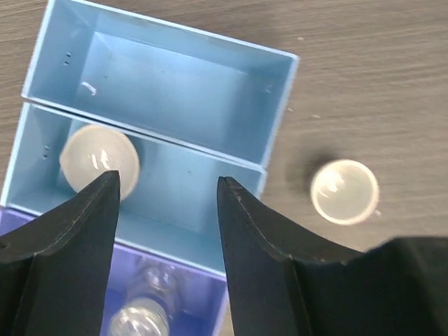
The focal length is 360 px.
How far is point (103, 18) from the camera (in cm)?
26.3
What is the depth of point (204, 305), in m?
0.292
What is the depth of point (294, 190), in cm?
29.2
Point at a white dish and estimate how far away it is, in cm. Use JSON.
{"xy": [97, 148], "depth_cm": 28.5}
